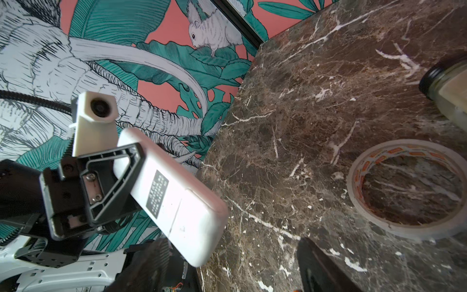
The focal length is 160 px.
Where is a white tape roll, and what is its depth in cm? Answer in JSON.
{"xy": [407, 150], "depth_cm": 17.6}
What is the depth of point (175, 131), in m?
0.654
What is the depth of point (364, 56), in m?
0.278
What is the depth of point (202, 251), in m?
0.115
